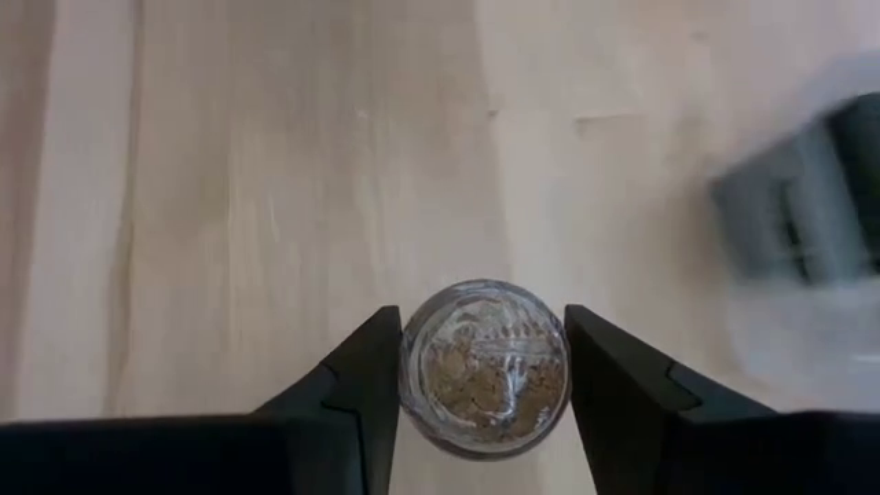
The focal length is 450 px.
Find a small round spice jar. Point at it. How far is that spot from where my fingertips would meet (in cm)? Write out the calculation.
Where the fingertips would meet: pixel (486, 325), depth ≈ 10.9 cm
Small round spice jar: pixel (484, 365), depth ≈ 8.7 cm
Forward = object depth − fingertip depth = 8.7 − 10.9 = -2.2 cm
Right of the fingertips ≈ -0.2 cm
Down from the fingertips ≈ 0.4 cm
Straight-line distance = √(forward² + right² + down²) = √((-2.2)² + (-0.2)² + 0.4²) = 2.2 cm
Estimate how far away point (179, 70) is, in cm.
24.2
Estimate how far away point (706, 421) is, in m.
0.06
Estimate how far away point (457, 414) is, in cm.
8.5
